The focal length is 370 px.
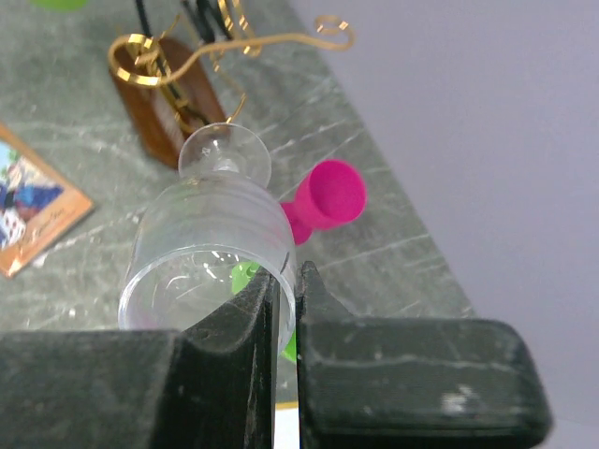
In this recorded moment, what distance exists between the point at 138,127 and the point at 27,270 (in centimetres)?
24.0

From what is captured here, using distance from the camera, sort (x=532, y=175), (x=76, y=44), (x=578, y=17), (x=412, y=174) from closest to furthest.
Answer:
(x=578, y=17) < (x=532, y=175) < (x=76, y=44) < (x=412, y=174)

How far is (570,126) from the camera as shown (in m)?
0.443

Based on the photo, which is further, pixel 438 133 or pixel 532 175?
pixel 438 133

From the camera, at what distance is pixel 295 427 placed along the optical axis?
16.08 inches

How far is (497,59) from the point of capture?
18.83 inches

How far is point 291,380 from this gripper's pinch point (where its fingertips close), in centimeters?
45.1

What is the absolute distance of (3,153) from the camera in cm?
47.0

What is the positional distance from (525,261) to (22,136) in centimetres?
75.3

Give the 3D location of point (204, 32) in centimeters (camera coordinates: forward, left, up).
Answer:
(38.6, 10.8, 20.0)

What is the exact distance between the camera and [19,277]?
45.0 cm

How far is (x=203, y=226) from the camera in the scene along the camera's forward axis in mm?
132

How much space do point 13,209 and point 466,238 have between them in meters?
0.681

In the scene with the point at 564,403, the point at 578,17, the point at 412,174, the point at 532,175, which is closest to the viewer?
the point at 564,403

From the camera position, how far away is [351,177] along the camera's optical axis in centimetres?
48.9

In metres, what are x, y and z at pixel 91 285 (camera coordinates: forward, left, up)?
(0.476, 0.281, -0.084)

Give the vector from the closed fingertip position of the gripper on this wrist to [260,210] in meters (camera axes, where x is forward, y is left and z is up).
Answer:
(0.002, 0.016, 0.021)

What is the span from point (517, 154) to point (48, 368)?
1.925 feet

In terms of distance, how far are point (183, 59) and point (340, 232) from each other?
386 millimetres

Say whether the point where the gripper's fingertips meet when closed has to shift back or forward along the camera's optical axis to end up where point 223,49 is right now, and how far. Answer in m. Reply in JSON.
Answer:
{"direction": "forward", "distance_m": 0.170}

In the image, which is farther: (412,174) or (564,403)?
(412,174)

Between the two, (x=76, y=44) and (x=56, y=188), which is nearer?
(x=56, y=188)

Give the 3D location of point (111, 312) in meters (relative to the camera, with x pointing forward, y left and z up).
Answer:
(0.477, 0.254, -0.119)

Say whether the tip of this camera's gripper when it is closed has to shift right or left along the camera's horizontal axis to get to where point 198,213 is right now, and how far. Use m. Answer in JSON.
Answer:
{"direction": "left", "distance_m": 0.038}

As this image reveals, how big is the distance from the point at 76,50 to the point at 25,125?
0.142 m

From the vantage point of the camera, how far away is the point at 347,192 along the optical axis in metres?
0.503

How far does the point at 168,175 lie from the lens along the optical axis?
0.552m
